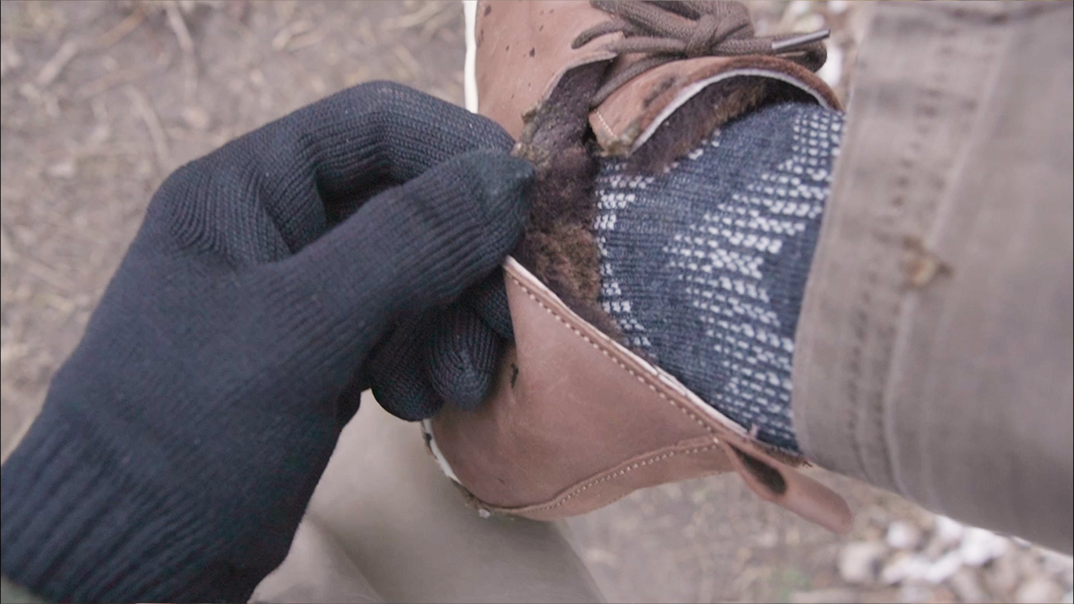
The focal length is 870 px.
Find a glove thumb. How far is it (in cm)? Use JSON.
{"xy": [419, 241], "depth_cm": 24.8}
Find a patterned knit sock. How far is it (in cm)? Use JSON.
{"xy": [723, 258], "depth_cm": 25.0}
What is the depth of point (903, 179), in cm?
20.0
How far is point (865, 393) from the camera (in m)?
0.210
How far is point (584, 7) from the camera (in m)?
0.326
